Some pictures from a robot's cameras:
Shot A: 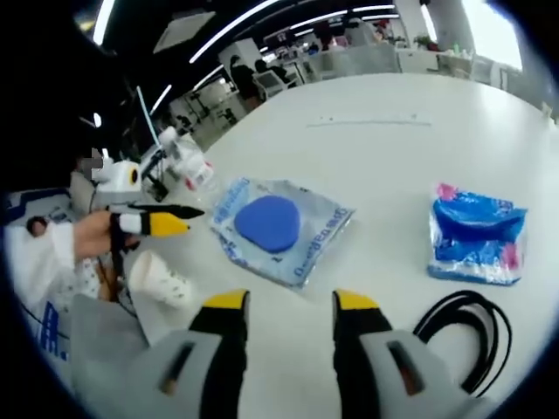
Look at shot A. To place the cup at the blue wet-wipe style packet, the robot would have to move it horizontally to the right in the image.
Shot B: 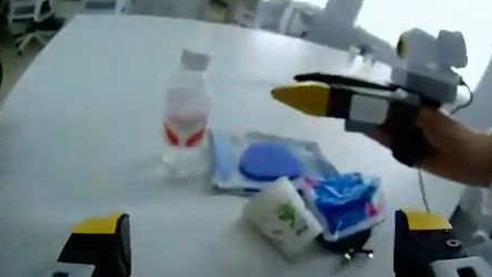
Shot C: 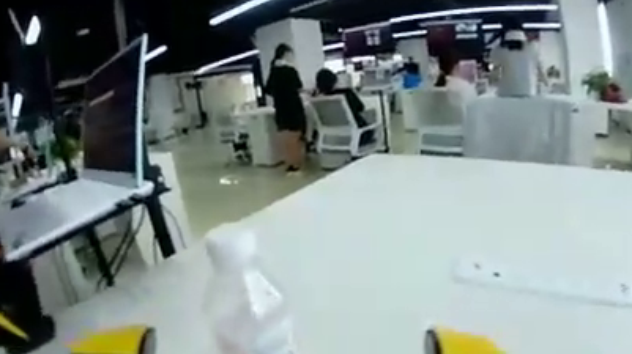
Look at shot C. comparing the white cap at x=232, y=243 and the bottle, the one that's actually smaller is the white cap.
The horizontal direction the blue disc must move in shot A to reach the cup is left.
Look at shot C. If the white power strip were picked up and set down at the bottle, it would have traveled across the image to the left.
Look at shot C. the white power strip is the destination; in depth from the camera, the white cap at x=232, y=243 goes farther
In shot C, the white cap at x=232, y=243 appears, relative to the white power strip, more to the left.
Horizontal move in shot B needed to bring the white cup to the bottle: left.
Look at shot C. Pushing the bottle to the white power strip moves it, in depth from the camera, farther
